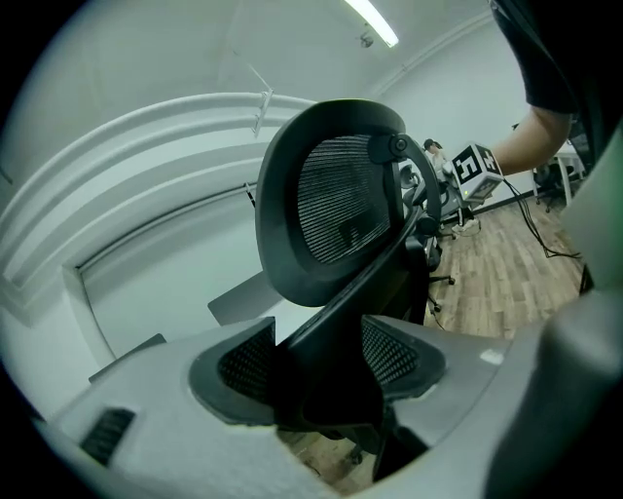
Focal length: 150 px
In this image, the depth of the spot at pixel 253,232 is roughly 123 cm.
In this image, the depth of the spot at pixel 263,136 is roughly 103 cm.
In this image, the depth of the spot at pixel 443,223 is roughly 224 cm.
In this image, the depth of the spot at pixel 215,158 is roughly 92 cm.
